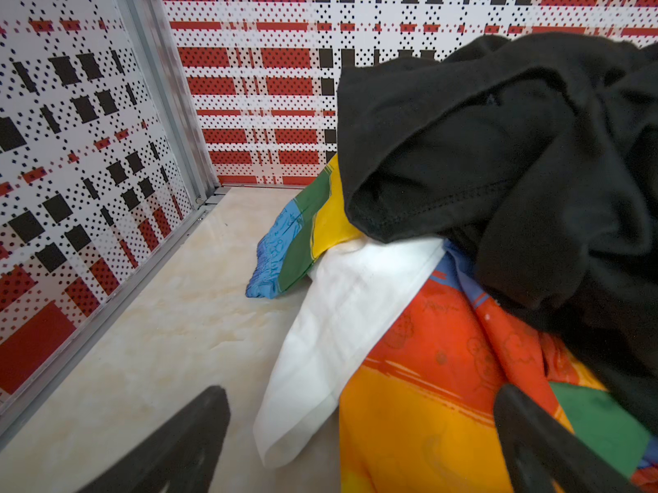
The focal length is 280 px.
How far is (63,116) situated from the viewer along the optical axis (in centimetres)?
30.8

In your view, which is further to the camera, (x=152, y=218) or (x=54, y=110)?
(x=152, y=218)

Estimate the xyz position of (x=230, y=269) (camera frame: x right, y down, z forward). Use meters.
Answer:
(-0.104, 0.023, 0.316)

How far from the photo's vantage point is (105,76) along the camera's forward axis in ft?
1.14

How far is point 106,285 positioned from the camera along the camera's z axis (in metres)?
0.36

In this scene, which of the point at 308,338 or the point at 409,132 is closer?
the point at 409,132

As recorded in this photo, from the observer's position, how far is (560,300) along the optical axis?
0.10 metres

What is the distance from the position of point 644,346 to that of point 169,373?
0.28 meters

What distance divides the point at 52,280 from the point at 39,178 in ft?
0.30

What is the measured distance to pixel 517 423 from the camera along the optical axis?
76 mm

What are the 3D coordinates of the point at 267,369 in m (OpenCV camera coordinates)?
(-0.047, 0.090, 0.225)

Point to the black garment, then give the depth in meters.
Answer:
[559, 171], 0.087 meters

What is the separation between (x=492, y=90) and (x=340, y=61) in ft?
1.07

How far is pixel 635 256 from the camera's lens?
0.267 feet

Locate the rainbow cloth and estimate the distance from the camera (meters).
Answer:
[430, 384], 0.133 meters

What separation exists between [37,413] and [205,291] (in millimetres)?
128

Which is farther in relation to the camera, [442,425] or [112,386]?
[112,386]

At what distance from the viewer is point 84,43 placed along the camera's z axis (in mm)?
323

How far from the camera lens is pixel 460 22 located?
341 millimetres
